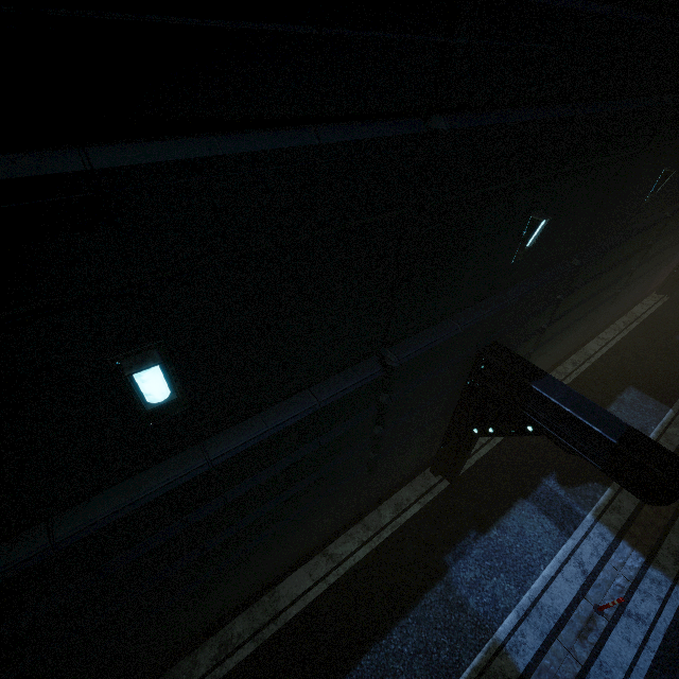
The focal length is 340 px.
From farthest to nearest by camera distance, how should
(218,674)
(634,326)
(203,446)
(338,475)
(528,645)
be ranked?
(634,326) > (528,645) > (218,674) > (338,475) > (203,446)

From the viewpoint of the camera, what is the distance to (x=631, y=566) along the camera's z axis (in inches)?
334

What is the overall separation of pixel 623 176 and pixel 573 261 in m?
1.89

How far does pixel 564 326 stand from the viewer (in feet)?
34.3

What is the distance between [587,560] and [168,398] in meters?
10.8

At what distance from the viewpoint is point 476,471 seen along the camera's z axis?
10.3 m

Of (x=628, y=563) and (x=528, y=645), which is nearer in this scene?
(x=528, y=645)

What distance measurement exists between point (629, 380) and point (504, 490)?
809cm

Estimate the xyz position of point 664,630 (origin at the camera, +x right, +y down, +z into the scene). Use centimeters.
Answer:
(725, 649, 757)

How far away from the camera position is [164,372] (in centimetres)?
301

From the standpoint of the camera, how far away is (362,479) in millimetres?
7199

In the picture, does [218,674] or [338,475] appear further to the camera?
[218,674]

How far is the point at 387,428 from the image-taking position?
6.61 m

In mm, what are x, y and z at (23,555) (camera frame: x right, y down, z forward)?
(-2916, 1995, 3137)

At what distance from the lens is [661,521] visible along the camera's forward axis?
934 centimetres

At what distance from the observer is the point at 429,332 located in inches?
229

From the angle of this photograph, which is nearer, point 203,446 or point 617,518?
point 203,446

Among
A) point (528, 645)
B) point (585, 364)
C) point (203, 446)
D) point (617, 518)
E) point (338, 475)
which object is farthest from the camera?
point (585, 364)

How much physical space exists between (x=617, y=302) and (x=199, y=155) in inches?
718

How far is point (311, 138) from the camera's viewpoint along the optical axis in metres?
2.53

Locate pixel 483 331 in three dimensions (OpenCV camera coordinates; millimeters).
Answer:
(2815, -156, 6648)

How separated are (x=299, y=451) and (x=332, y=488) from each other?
6.58 feet

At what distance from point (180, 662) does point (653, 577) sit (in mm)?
11055
